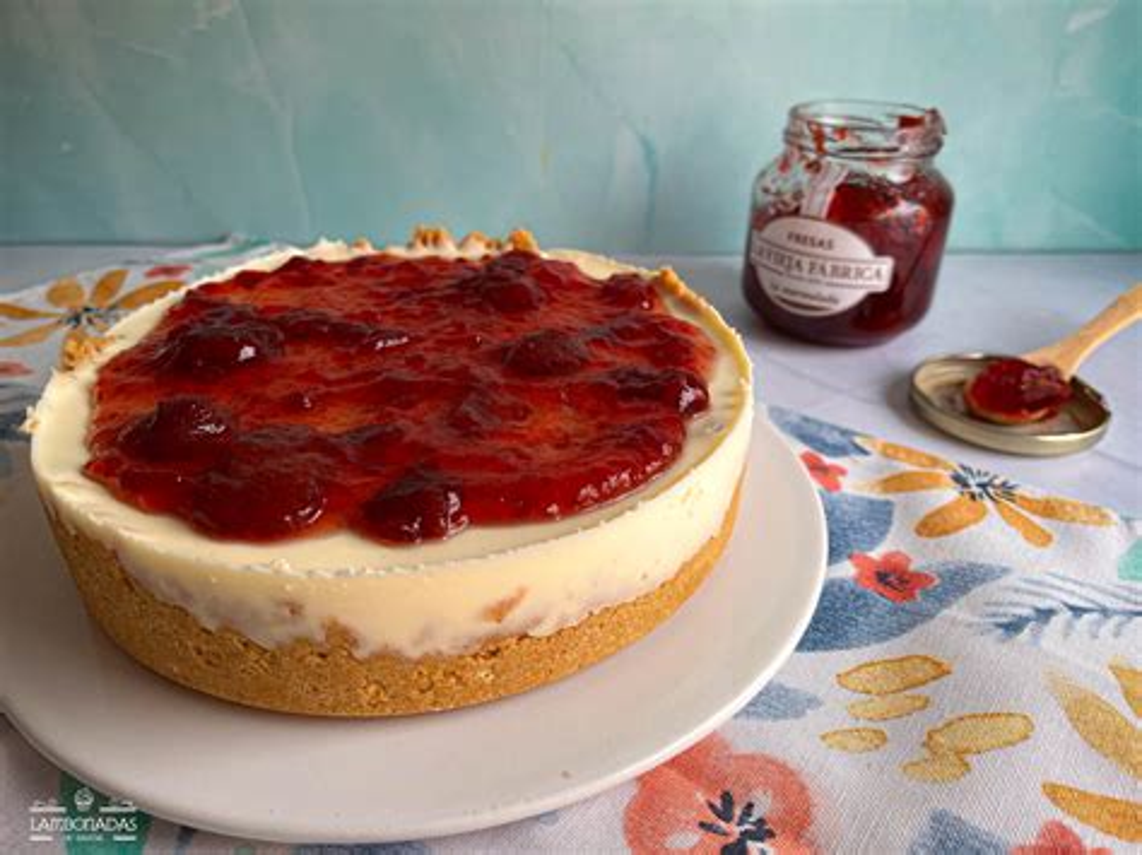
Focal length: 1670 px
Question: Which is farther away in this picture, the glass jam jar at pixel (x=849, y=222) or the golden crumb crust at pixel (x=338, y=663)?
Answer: glass jam jar

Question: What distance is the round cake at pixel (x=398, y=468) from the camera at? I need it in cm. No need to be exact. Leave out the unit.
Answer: 46

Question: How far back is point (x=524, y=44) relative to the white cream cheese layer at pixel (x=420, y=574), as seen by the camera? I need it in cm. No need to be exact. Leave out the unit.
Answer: 33

